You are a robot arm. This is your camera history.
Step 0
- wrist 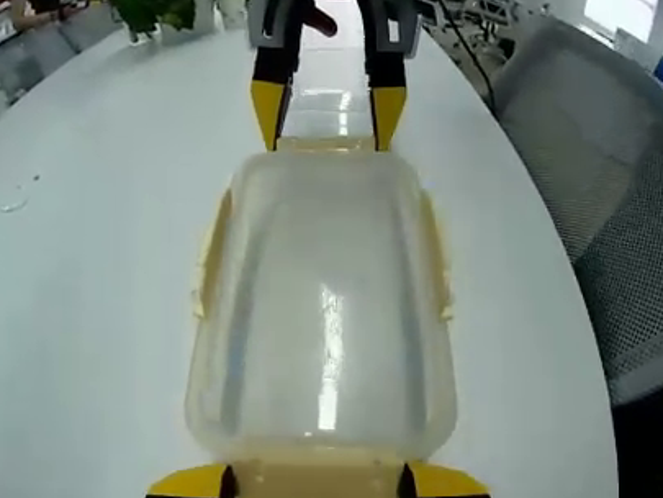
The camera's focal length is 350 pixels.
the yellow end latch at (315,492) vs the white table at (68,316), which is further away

the white table

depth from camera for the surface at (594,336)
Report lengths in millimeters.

209 mm

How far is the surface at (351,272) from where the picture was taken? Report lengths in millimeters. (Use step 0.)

184 mm

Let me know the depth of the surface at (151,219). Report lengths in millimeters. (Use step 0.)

268 mm

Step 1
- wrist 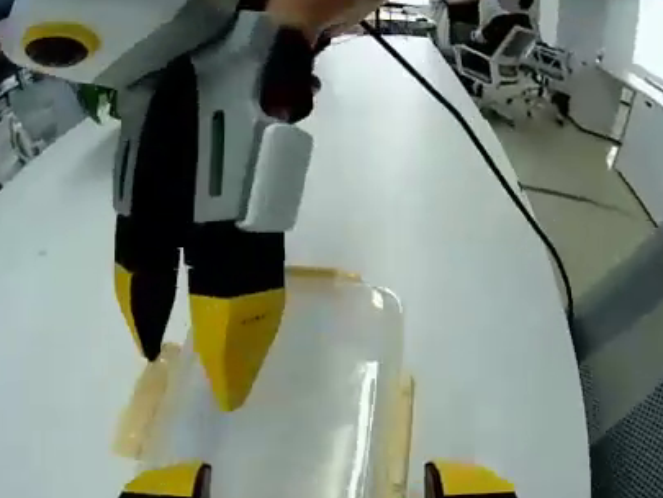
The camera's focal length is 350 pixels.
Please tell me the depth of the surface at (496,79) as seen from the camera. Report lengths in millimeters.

2147 mm

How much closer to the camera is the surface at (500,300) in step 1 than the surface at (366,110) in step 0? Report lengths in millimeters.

123 mm

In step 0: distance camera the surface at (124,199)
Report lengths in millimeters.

288 mm

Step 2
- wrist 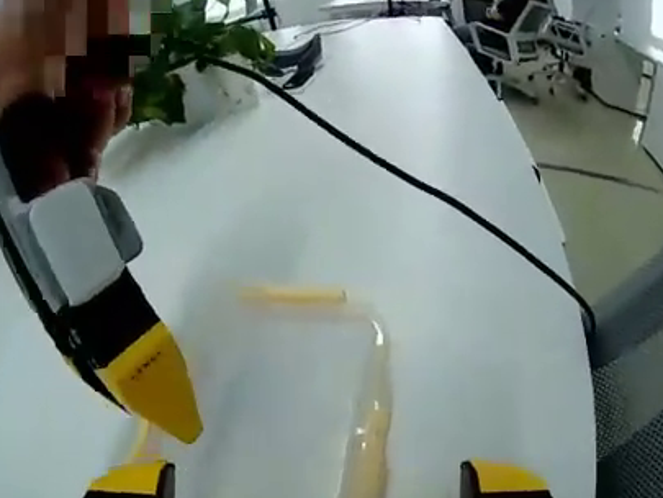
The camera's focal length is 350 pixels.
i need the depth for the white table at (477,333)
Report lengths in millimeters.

226 mm

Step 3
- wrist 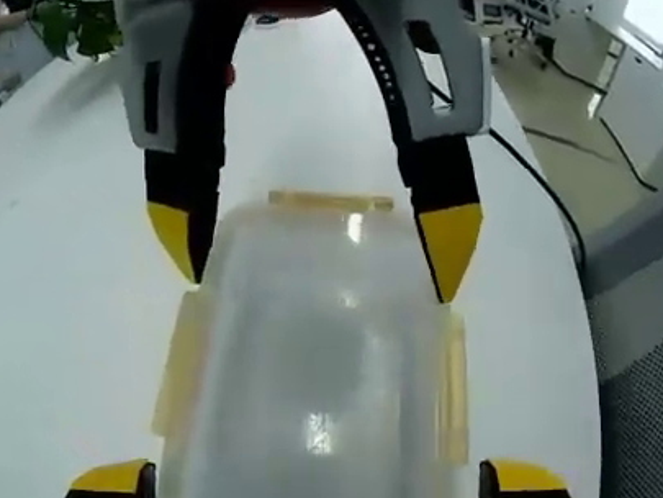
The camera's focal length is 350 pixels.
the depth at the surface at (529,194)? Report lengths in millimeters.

289 mm

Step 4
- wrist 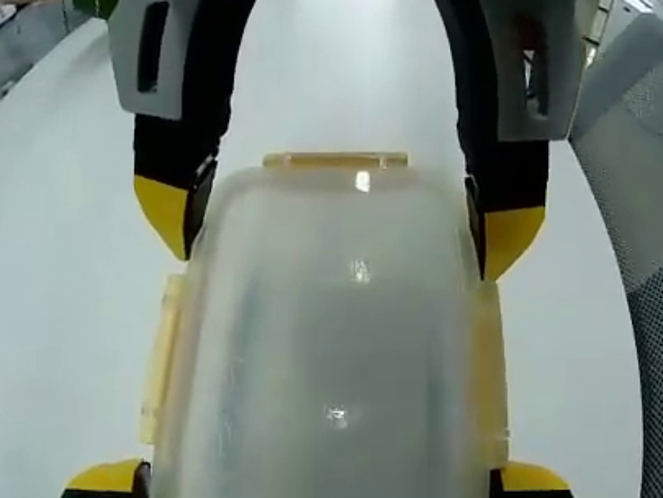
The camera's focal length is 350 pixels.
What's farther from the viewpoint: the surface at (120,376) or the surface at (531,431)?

the surface at (120,376)

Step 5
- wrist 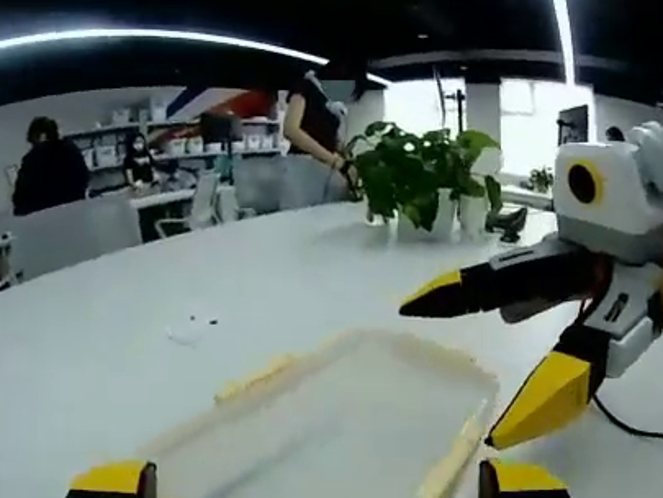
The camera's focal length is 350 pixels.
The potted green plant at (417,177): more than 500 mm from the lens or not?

yes

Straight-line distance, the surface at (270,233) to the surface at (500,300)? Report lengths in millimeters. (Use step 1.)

221 mm

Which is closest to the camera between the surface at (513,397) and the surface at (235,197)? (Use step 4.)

the surface at (513,397)

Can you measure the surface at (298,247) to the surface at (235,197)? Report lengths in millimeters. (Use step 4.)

52 mm

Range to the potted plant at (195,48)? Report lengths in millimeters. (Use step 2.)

496 mm

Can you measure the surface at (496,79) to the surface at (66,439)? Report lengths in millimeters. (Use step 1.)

2814 mm

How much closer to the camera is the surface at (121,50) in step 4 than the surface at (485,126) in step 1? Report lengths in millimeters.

456 mm

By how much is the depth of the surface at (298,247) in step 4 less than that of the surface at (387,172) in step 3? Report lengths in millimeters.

111 mm

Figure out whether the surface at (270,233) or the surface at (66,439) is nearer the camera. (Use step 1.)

the surface at (270,233)

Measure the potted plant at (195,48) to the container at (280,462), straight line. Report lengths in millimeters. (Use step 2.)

611 mm

